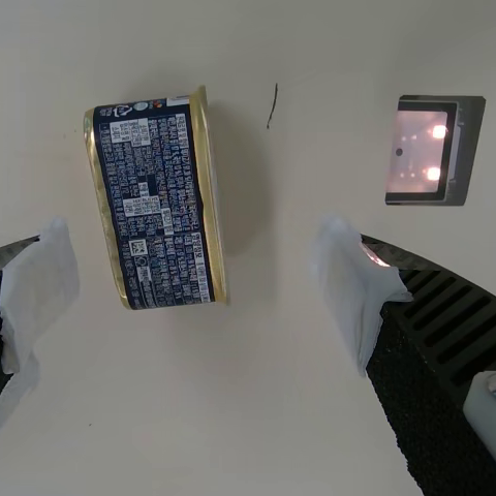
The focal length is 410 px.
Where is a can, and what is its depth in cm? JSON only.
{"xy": [148, 145], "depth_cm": 16.2}
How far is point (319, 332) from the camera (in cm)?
26.0
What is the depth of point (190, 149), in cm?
16.3
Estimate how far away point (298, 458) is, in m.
0.290
